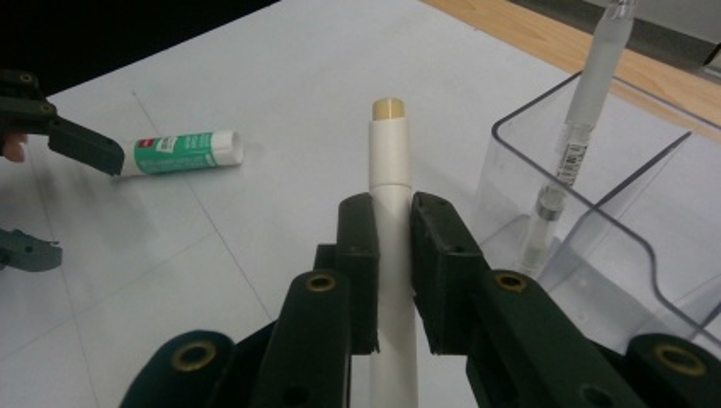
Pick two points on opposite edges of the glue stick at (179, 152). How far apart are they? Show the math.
Real size: about 2.4 cm
Opposite edges: (178, 137), (182, 170)
Size in the image = sqrt((182 - 178)^2 + (170 - 137)^2) = 33 px
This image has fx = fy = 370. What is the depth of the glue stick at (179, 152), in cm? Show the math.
Distance = focal length * real size / size in the image = 370 * 2.4 / 33 = 26.9 cm
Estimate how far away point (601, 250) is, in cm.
11.7
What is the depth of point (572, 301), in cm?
14.3
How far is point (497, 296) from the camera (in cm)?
6.7
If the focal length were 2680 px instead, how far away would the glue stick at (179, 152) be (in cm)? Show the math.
Distance = focal length * real size / size in the image = 2680 * 2.4 / 33 = 194.9 cm
